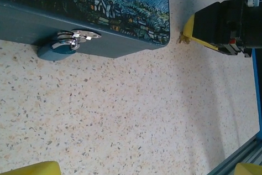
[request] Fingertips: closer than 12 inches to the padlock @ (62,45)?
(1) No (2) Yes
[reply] (2)
